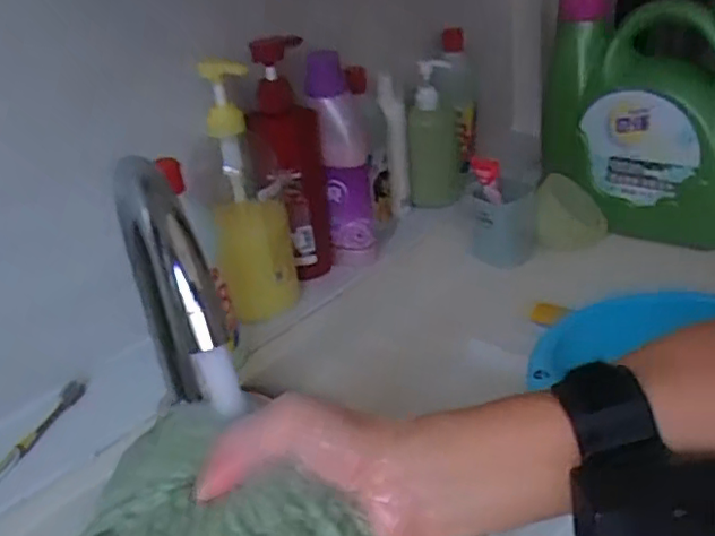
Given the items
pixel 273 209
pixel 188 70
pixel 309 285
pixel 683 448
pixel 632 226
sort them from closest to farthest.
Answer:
pixel 683 448 → pixel 188 70 → pixel 273 209 → pixel 309 285 → pixel 632 226

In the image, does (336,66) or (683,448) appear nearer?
(683,448)

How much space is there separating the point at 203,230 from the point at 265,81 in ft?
0.52

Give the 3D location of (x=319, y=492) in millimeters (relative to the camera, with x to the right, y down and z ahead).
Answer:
(-17, 98, 307)

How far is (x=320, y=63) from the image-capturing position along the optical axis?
2.330ft

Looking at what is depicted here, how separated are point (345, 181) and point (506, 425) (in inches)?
19.15

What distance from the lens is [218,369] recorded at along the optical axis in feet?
1.09

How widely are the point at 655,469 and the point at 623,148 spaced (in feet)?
2.15

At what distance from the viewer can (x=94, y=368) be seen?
669mm

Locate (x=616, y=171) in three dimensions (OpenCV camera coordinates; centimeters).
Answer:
(32.4, -12.1, 88.4)

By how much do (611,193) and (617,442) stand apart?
0.64 meters

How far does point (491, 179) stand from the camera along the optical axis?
845 mm

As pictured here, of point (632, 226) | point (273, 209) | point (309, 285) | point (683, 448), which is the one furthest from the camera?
point (632, 226)

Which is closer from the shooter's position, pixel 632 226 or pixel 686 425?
pixel 686 425

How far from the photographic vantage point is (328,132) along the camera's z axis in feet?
2.44

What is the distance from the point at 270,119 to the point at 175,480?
1.520 ft

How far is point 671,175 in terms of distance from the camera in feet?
2.78

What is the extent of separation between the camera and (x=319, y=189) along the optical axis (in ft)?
2.50

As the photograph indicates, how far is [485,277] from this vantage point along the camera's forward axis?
0.89 metres

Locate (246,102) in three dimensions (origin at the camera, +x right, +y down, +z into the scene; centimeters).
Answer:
(-11.0, -16.3, 69.2)

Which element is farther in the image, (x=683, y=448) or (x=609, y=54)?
(x=609, y=54)

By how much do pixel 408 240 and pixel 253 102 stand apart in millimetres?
276

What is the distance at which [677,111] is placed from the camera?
0.81 meters
